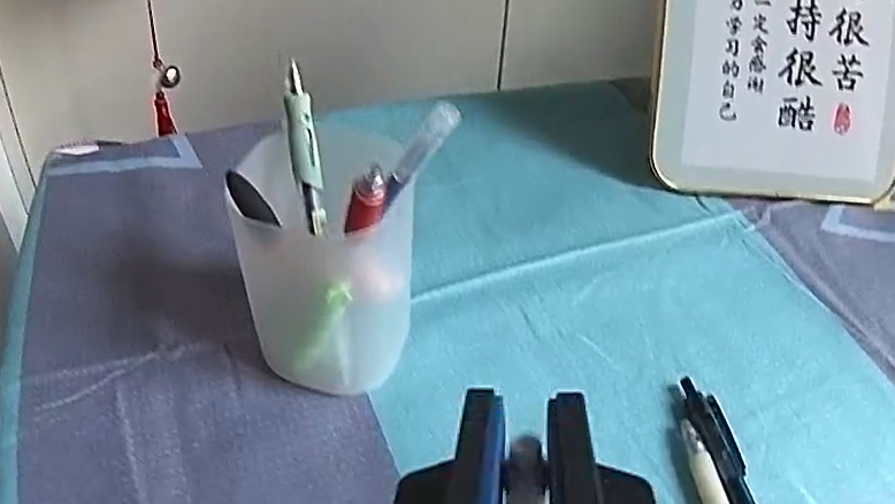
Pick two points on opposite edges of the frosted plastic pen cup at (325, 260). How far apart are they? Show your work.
Physical size ≈ 6.8 cm
Opposite edges: (244, 280), (411, 241)
Size in pixels = √((411 - 244)² + (280 - 241)²) = 171 px
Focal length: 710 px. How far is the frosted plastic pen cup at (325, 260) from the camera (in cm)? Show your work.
Depth = focal length · physical size / size in pixels = 710 · 6.8 / 171 = 28.2 cm
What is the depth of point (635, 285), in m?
0.375
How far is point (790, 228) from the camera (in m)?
0.429
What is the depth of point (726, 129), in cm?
43.5
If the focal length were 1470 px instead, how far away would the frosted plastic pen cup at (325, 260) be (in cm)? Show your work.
Depth = focal length · physical size / size in pixels = 1470 · 6.8 / 171 = 58.5 cm
